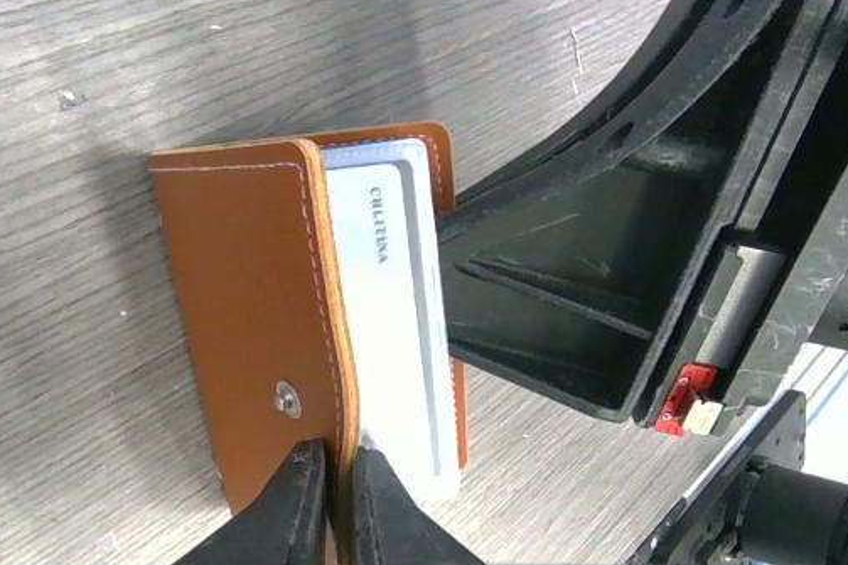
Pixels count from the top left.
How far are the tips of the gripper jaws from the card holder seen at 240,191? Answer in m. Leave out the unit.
0.056
